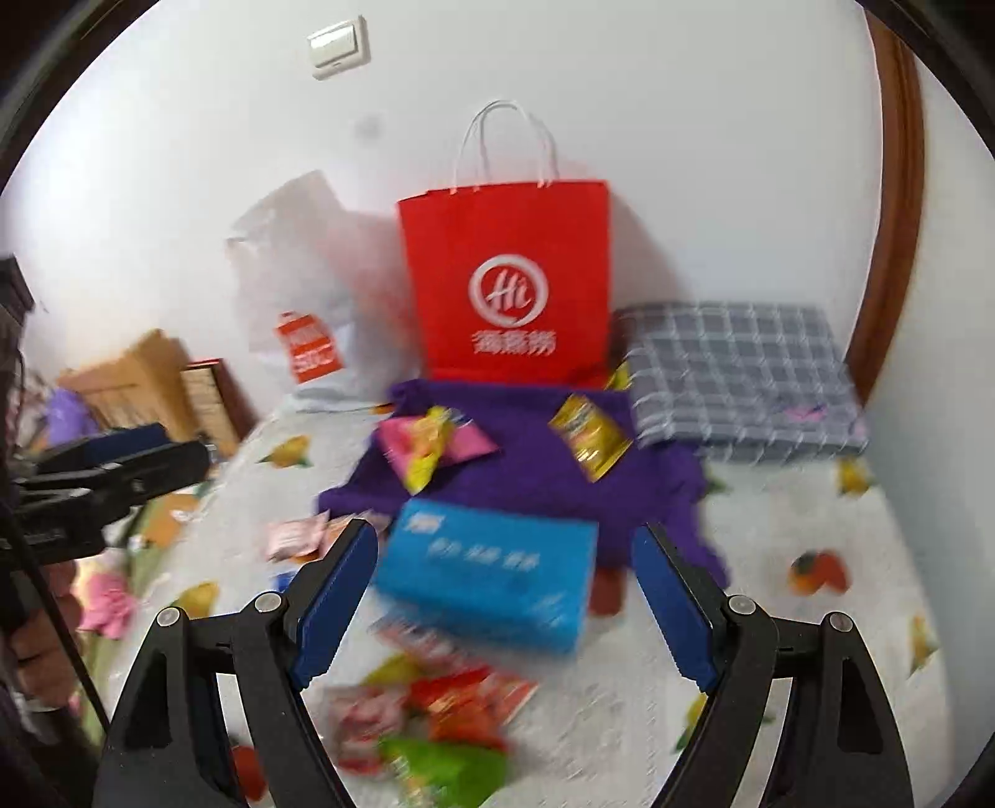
Prompt: Give me the longest visible dimension of the yellow foil snack packet near x=592, y=436.
Response: 8.2 centimeters.

Prompt: From the camera, how far is the yellow foil snack packet near x=592, y=436?
Response: 38.1 centimeters.

Prompt: How wide is the yellow foil snack packet near x=592, y=436, so I know how far to open the claw?
Response: 5.2 centimeters.

Prompt: Quick one: depth of the blue box near x=492, y=576?
Response: 24.4 centimeters.

